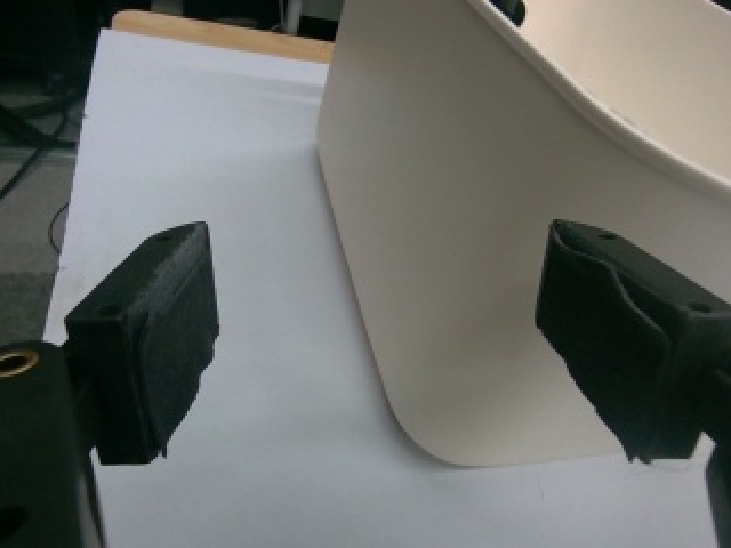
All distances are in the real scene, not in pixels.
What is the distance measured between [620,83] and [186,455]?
12.50 inches

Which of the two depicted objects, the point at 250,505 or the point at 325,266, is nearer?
the point at 250,505

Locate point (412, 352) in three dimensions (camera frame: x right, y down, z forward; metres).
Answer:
(0.018, 0.030, 0.190)

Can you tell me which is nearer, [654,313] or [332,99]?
[654,313]

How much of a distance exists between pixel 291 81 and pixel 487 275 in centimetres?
30.9

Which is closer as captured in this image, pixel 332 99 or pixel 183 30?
pixel 332 99

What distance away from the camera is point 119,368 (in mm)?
70

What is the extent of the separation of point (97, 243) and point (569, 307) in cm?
21.7

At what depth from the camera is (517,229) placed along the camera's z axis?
0.410 ft

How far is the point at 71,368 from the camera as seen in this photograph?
0.228ft

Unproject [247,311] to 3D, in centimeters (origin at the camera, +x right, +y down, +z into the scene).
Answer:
(-5.5, 1.8, 22.9)

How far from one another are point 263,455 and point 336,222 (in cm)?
13.9

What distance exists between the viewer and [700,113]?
0.264m

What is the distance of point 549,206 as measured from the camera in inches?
4.41

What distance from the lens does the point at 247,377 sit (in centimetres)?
20.6

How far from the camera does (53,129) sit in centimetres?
124.1

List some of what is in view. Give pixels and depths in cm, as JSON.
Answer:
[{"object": "white bin", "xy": [567, 195], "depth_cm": 10.7}]

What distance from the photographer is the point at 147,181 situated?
0.270 metres
